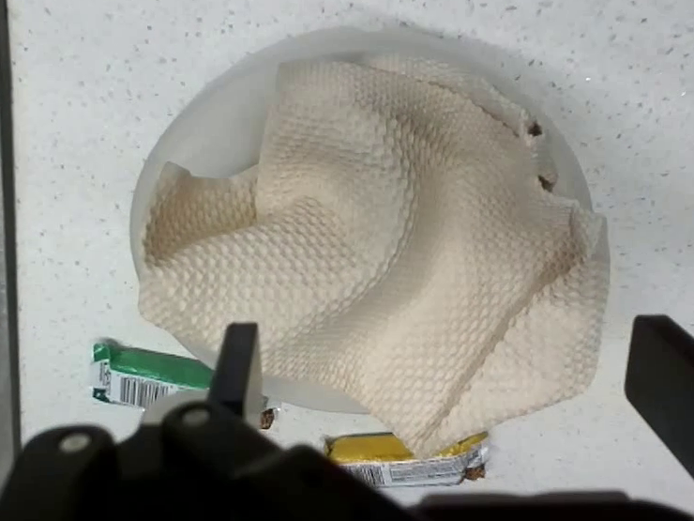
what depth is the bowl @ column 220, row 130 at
about 32 cm
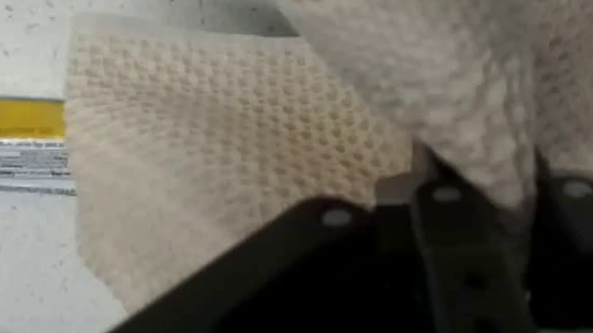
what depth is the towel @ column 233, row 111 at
about 17 cm
